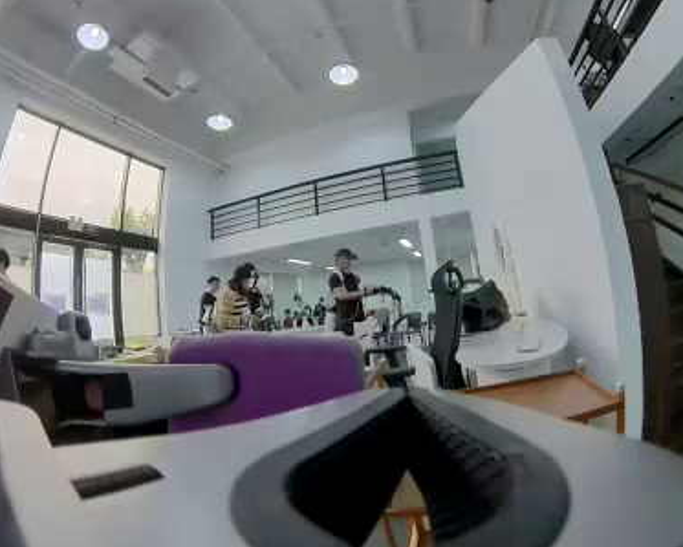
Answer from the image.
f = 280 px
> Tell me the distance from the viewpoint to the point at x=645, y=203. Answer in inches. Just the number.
22
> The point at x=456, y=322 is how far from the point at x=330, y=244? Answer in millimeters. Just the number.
4544
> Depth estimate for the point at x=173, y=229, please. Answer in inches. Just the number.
213
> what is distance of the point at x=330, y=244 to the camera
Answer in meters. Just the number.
5.45
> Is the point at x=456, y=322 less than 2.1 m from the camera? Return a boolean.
true
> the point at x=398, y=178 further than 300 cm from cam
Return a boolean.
true
